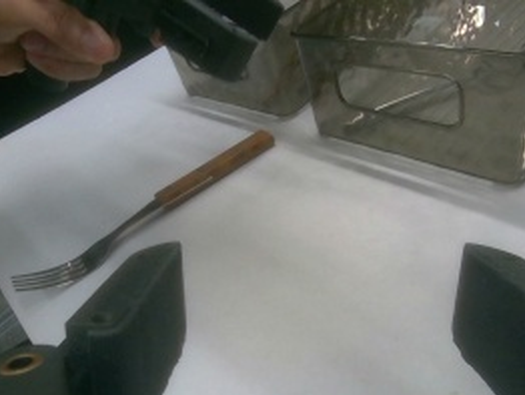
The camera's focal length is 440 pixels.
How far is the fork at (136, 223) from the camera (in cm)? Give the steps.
Real size ≈ 19.8 cm
Edge pixels: (27, 289), (273, 142)
Apparent size = √((273 - 27)² + (289 - 142)²) = 287 px
Depth = focal length · real size / apparent size = 440 · 19.8 / 287 = 30.4 cm
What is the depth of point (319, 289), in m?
0.225
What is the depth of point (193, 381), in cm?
20.7
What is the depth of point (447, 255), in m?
0.219
